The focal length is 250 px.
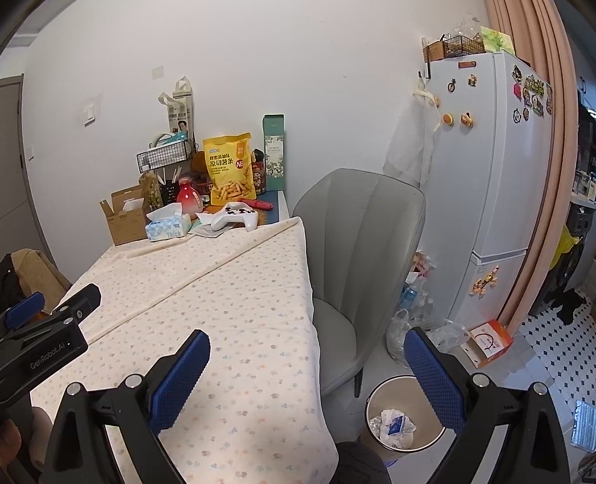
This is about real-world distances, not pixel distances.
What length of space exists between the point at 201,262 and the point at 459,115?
111.3cm

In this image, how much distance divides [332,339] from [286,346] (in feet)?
1.341

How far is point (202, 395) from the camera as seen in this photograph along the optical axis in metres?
0.277

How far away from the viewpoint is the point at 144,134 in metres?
0.974

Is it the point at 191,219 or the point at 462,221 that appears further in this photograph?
the point at 462,221

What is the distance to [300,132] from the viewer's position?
1076mm

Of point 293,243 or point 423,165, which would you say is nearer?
point 293,243

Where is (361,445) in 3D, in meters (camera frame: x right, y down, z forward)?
(0.128, 0.415, 0.363)

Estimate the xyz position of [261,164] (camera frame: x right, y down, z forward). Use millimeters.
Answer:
(-159, -338, 1027)

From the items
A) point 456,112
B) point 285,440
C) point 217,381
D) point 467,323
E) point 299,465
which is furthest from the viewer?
point 467,323

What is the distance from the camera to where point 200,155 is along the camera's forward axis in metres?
1.038

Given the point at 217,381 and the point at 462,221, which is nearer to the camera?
the point at 217,381

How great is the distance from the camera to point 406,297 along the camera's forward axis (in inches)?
42.52

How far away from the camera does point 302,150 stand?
111.3 centimetres

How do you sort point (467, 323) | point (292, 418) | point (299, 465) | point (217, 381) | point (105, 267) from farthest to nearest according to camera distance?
1. point (467, 323)
2. point (105, 267)
3. point (217, 381)
4. point (292, 418)
5. point (299, 465)

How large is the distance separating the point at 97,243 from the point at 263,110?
1270 mm

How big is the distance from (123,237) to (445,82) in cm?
146.7

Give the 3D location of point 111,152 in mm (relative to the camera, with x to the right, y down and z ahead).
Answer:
(-997, -500, 974)

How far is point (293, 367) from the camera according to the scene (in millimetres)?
322

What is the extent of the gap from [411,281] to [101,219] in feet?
5.768

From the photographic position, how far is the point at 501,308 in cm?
103.0

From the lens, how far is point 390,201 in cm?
63.4

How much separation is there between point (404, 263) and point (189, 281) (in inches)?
19.15
